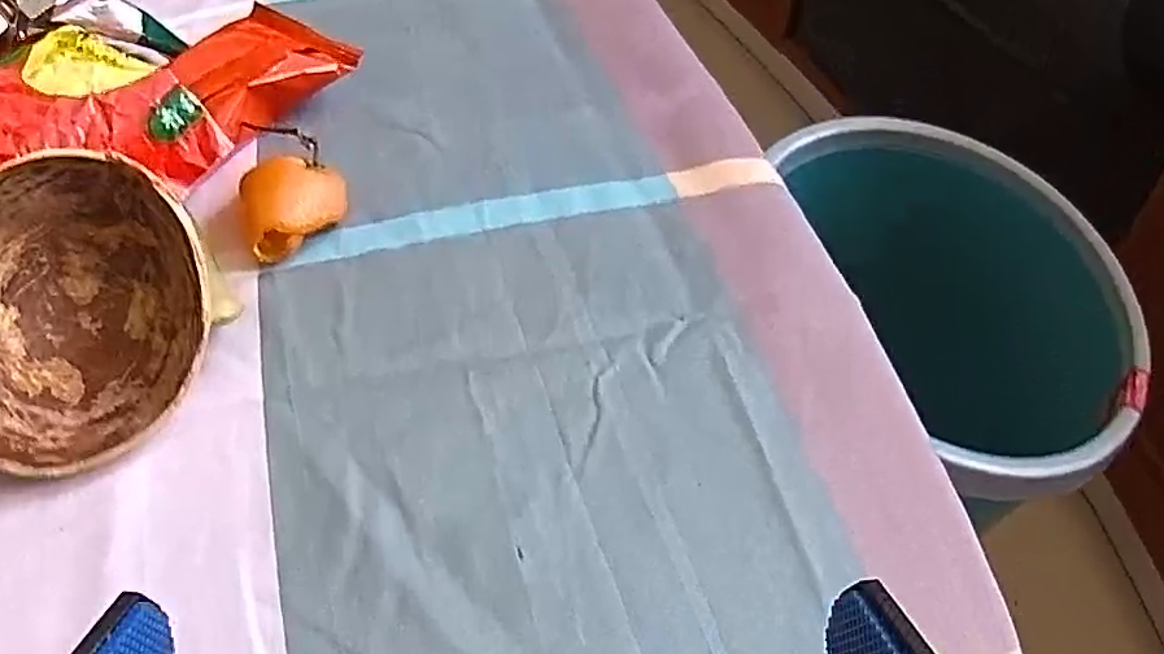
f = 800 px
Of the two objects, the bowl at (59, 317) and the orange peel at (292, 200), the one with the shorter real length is the orange peel.
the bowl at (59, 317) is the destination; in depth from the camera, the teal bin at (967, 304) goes closer
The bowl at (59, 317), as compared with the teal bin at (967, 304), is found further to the left in the image.
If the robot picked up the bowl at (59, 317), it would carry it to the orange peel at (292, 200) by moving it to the right in the frame.
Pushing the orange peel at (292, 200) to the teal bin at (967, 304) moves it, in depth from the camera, farther
